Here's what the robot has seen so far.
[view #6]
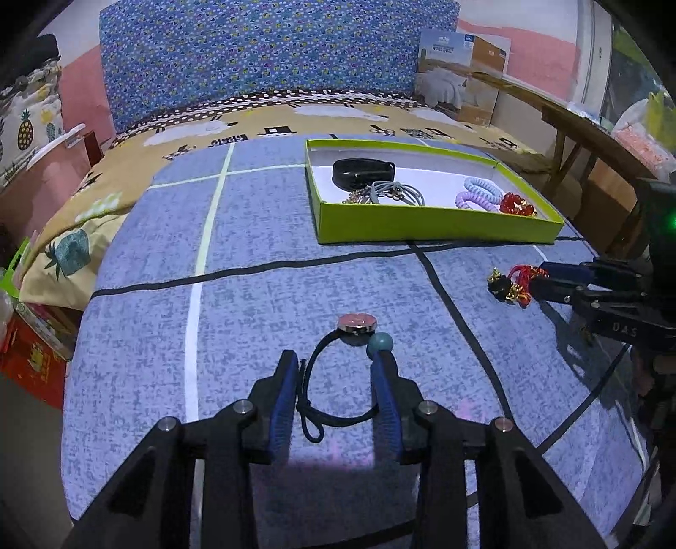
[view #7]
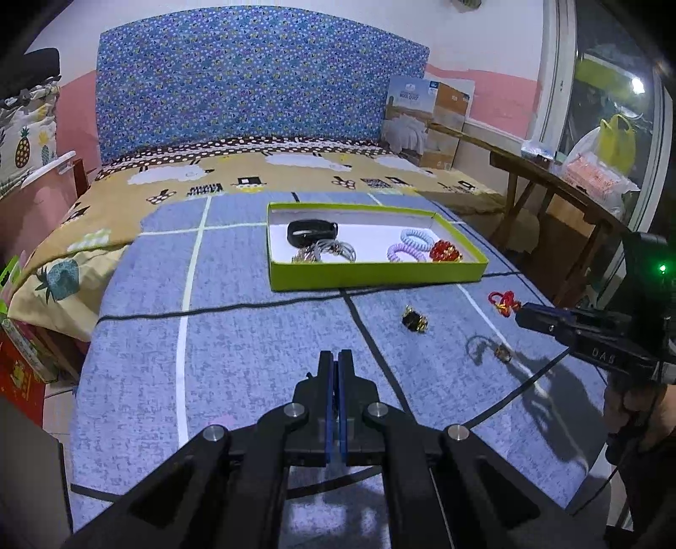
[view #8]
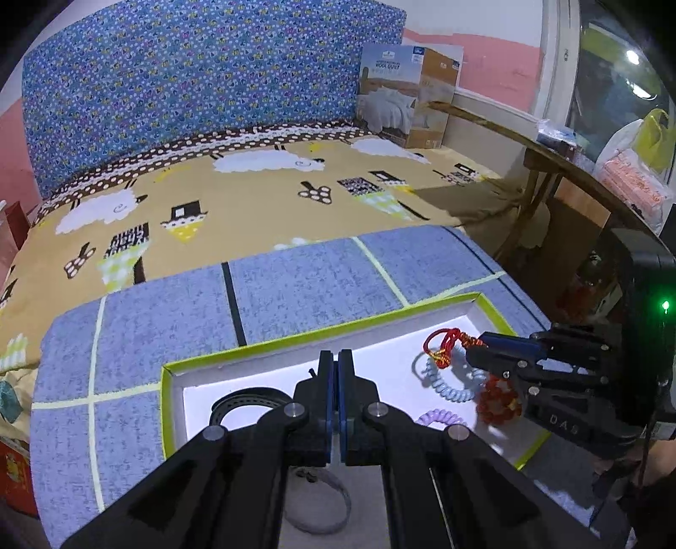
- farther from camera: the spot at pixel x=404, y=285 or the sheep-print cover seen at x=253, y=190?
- the sheep-print cover seen at x=253, y=190
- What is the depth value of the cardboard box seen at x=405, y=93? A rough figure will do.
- 86 cm
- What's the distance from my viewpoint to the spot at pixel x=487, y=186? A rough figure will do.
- 76 cm
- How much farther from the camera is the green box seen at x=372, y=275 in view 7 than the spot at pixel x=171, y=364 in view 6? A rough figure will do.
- 15 cm
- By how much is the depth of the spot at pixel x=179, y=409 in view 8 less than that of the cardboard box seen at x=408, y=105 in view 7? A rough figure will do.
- 99 cm
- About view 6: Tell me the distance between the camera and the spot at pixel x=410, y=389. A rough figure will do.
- 9 cm
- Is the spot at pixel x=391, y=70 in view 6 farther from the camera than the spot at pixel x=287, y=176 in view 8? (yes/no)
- yes
